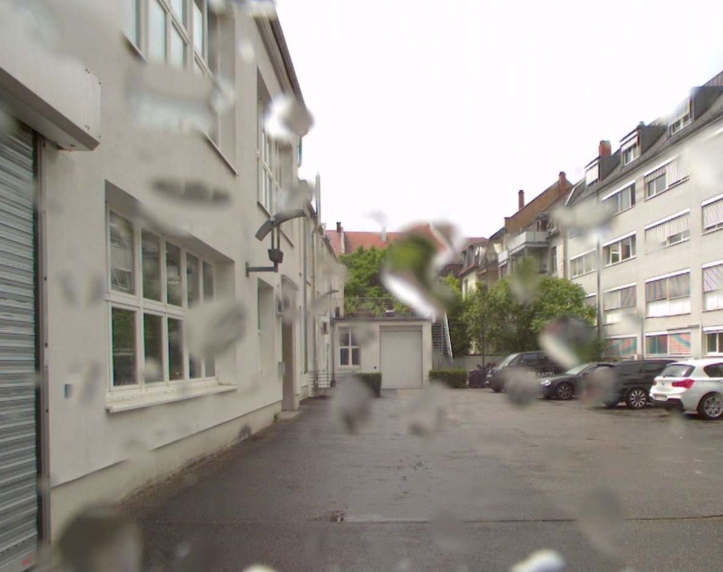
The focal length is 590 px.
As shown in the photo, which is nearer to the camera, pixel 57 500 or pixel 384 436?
pixel 57 500

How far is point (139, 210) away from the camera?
6.95 meters

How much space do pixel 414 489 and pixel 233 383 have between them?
505 centimetres

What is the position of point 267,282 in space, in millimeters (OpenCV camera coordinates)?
(-2052, -19, 13310)

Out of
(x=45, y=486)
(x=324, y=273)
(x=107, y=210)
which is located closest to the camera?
(x=45, y=486)

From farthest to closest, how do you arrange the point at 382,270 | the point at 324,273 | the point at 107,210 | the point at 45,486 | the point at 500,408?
the point at 382,270 > the point at 324,273 > the point at 500,408 > the point at 107,210 > the point at 45,486

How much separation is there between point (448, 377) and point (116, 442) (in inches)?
1058

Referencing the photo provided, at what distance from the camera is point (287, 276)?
15344mm

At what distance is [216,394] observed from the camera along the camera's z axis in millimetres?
9035

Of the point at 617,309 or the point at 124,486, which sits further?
the point at 617,309

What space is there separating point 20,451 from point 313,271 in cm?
2144

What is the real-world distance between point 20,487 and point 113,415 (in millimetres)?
1475

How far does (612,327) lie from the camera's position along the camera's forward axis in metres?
38.1

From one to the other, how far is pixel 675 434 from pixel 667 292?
24272 millimetres

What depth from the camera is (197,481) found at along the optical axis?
22.5 ft

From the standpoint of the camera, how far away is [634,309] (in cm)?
3577

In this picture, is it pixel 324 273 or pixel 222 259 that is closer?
pixel 222 259

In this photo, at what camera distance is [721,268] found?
91.5ft

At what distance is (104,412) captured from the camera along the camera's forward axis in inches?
216

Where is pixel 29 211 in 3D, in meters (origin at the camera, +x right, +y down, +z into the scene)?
(-2.46, -0.52, 4.60)

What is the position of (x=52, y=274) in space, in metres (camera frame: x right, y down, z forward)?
(-2.42, -0.06, 4.79)

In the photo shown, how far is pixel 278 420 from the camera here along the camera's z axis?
13.5 m

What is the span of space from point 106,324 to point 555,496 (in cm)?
466
